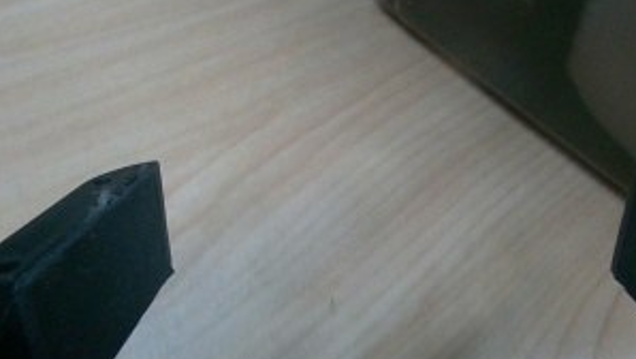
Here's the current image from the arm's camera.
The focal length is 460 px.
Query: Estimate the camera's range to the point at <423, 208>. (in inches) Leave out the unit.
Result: 6.1
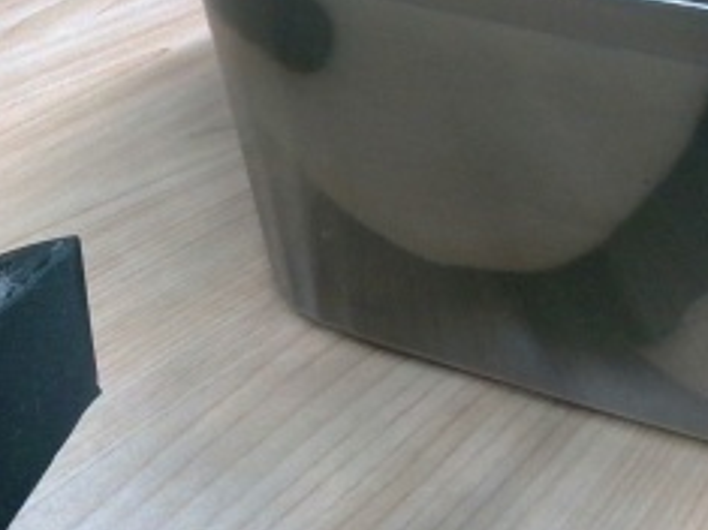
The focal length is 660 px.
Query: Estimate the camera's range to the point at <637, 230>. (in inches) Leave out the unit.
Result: 5.4
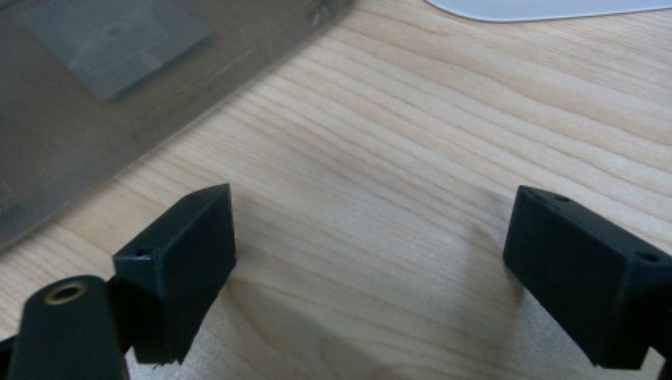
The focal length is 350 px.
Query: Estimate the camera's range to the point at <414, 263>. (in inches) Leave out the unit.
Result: 3.9
